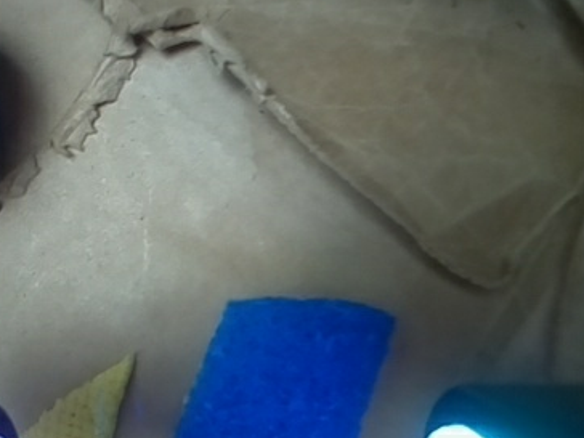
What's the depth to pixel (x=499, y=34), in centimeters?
11 centimetres

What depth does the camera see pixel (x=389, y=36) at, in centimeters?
10 centimetres

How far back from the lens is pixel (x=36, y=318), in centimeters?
9 centimetres

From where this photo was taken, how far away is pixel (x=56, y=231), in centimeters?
9 centimetres

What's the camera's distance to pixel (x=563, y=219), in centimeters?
10 centimetres

